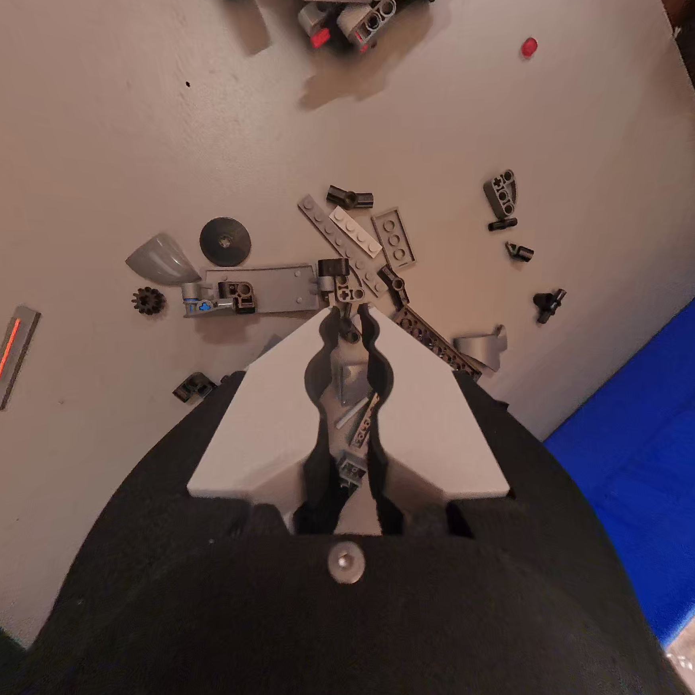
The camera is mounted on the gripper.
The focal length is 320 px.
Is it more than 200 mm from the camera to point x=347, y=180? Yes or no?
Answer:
No.
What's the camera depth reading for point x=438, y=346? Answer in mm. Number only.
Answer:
185
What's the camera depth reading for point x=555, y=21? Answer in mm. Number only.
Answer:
180
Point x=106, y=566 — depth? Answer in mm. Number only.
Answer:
53
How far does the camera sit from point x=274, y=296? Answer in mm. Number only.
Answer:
166
